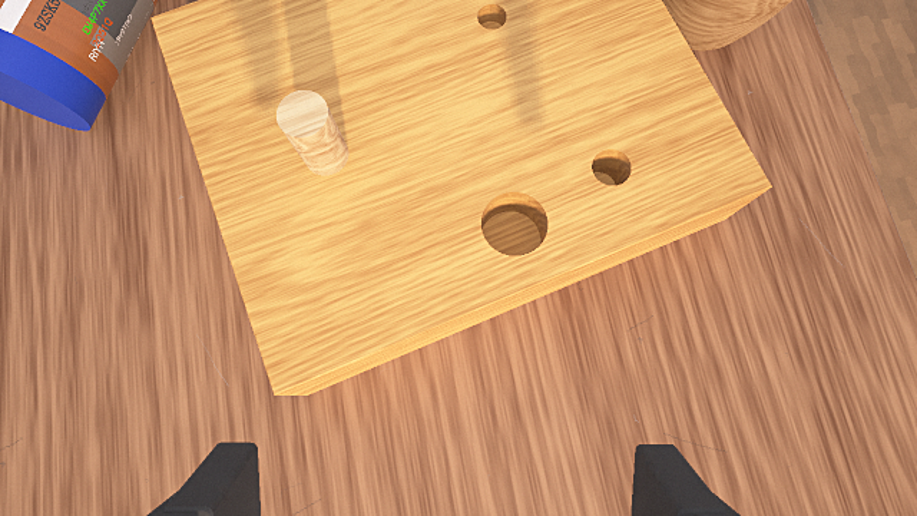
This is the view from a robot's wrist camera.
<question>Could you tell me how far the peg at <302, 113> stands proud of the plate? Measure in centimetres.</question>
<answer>3</answer>
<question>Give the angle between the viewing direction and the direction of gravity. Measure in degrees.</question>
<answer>14</answer>
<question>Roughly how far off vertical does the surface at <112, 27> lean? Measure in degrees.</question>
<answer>7</answer>
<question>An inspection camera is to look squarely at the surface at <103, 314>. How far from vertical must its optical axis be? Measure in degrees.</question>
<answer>0</answer>
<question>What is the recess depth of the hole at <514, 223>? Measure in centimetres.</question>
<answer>2</answer>
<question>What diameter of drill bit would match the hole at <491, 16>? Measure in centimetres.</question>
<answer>1</answer>
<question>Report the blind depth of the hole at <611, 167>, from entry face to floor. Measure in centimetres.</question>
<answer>2</answer>
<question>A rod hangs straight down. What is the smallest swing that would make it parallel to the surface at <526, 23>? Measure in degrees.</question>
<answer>90</answer>
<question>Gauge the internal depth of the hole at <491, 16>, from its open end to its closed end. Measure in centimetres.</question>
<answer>1</answer>
